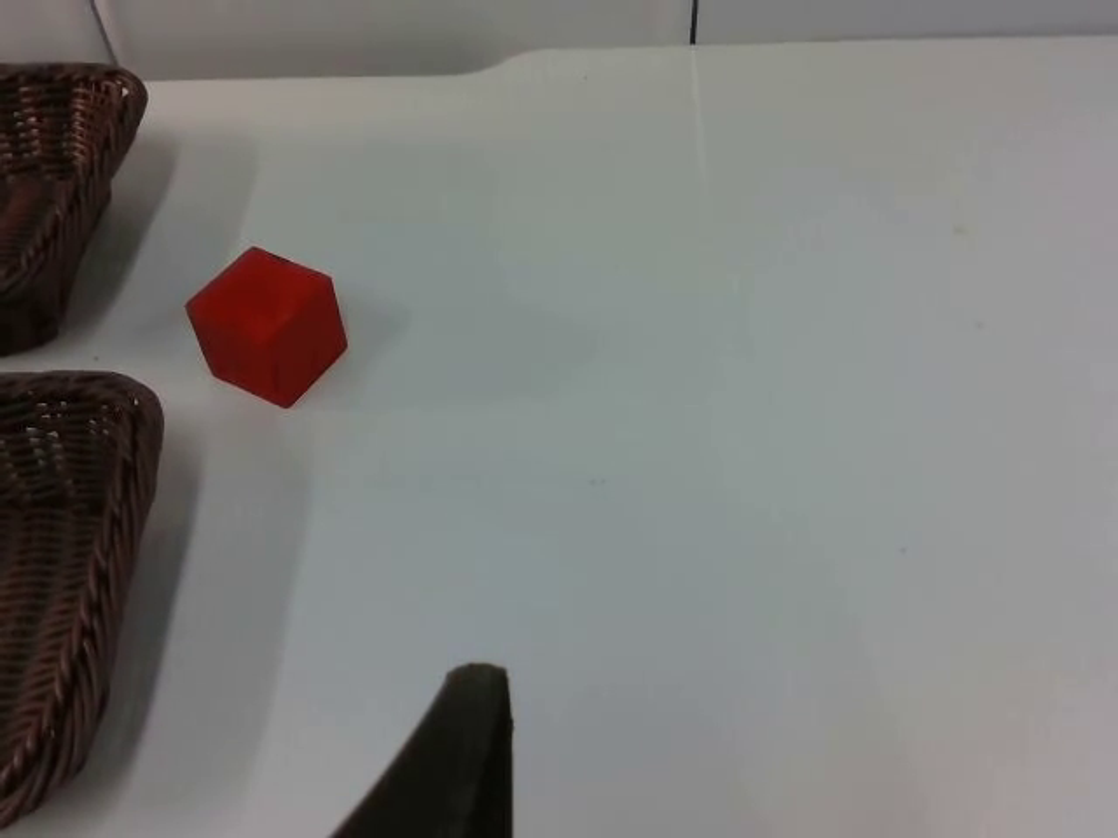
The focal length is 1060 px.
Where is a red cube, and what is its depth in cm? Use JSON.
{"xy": [268, 325], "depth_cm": 49.5}
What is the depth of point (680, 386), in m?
0.53
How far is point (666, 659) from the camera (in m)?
0.43
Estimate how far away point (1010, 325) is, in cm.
54.6
